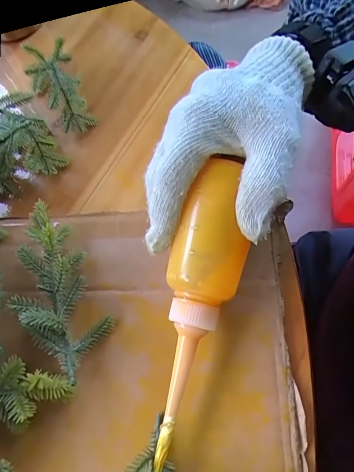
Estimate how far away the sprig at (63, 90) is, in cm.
32.7
